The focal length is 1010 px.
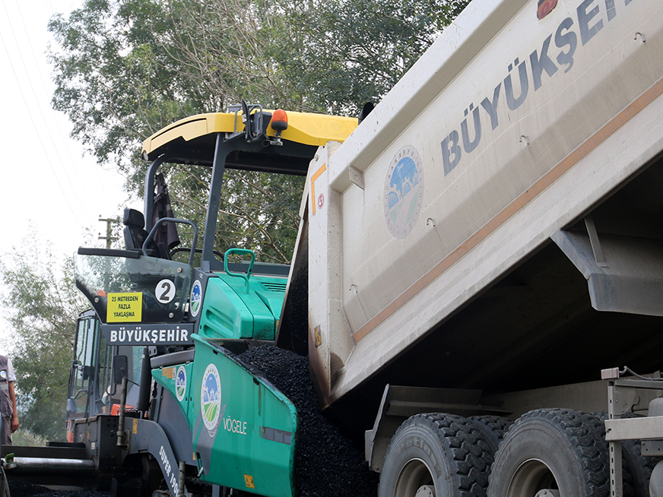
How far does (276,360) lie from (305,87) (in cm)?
1034

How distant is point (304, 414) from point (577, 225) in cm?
235

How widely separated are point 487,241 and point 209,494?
10.9 feet

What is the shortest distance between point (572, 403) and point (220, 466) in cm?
256

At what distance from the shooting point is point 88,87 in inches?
1146

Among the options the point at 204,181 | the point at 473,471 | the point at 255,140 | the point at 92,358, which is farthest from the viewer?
the point at 204,181

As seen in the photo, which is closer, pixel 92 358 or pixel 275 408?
pixel 275 408

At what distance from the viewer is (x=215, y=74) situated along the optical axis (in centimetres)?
2282

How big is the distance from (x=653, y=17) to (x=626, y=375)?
1406 millimetres

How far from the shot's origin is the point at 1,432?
323 inches

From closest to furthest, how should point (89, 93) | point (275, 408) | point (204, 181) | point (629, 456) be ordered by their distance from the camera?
point (629, 456) < point (275, 408) < point (204, 181) < point (89, 93)

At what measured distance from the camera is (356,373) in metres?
5.81

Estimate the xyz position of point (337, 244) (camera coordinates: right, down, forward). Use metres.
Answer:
(0.03, -0.02, 6.16)

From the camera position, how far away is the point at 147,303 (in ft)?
26.1

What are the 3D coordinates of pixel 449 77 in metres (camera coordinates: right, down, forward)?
(0.59, -0.86, 5.14)

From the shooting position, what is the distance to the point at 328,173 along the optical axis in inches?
248

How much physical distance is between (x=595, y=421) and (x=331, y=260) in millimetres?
2257

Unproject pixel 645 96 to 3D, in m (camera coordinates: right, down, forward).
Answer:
(1.20, -0.58, 3.93)

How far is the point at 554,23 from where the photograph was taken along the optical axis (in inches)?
171

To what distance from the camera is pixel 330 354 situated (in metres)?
6.06

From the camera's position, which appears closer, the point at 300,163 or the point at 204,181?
the point at 300,163

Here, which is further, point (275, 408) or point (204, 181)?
point (204, 181)

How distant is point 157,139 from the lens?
822 cm
